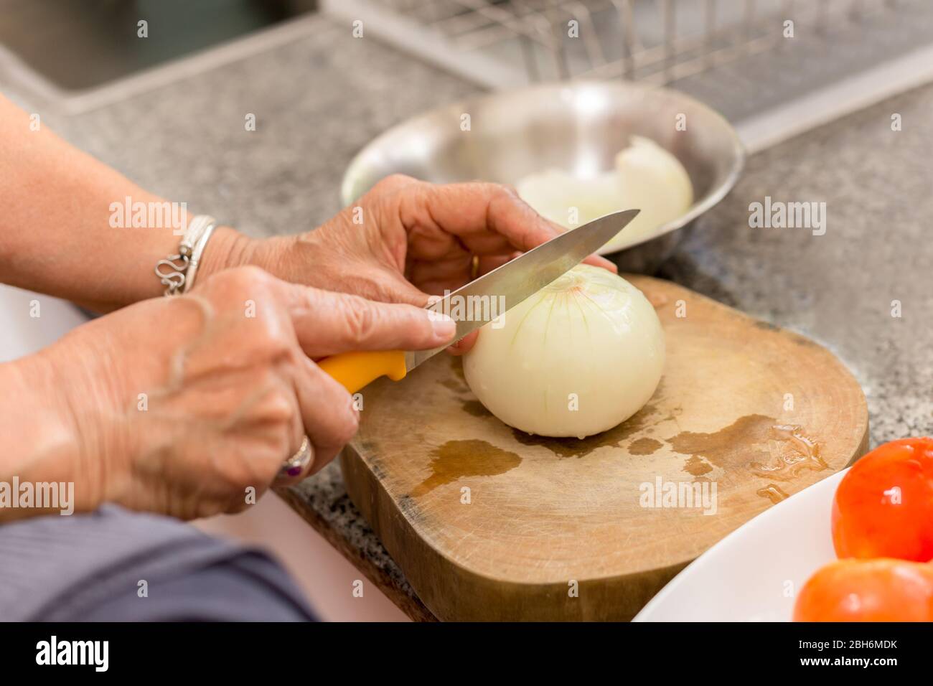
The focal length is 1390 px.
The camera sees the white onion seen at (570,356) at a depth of 59.5 centimeters.
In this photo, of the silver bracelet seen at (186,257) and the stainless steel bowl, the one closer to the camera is the silver bracelet.
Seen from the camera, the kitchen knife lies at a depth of 58.9 centimeters.
